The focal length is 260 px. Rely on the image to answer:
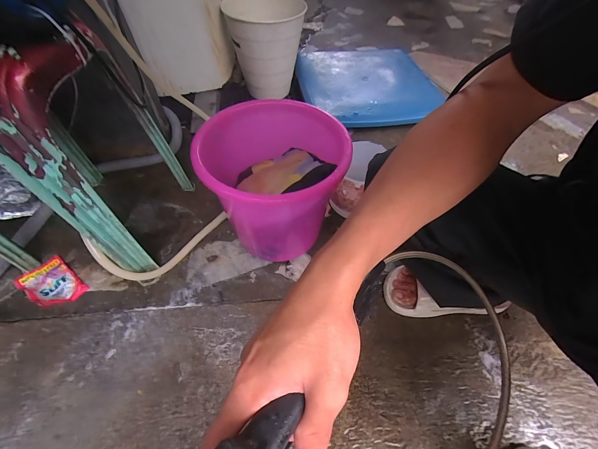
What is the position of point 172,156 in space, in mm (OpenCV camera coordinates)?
(-325, -174, 678)

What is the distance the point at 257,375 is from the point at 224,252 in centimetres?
53.6

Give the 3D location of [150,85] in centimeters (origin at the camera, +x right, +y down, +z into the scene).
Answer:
(-46.2, -43.1, 82.1)

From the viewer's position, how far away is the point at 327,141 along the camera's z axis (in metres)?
0.59

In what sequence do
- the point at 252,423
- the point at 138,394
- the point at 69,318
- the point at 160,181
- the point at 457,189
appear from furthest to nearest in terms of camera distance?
the point at 160,181, the point at 69,318, the point at 138,394, the point at 457,189, the point at 252,423

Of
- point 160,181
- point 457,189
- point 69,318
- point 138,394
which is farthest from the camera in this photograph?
point 160,181

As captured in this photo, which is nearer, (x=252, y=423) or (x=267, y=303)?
(x=252, y=423)

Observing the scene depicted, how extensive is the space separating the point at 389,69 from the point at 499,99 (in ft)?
3.38

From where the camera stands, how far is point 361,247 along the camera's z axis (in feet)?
0.62

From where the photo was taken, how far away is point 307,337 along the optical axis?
0.537 feet

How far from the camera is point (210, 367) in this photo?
1.728 ft

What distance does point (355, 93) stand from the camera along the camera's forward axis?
3.214 ft

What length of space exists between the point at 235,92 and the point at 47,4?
2.579 ft

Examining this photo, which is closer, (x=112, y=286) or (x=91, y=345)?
(x=91, y=345)

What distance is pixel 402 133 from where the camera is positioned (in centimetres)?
96.4

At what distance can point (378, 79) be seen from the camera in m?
1.05

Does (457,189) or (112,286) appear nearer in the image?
(457,189)

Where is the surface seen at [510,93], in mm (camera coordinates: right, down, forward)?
(176, -109, 220)

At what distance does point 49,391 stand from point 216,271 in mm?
373

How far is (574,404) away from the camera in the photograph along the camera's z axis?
0.52 meters

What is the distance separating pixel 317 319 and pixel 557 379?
690 millimetres

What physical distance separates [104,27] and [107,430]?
0.82 meters

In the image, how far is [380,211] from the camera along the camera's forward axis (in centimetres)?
19.9
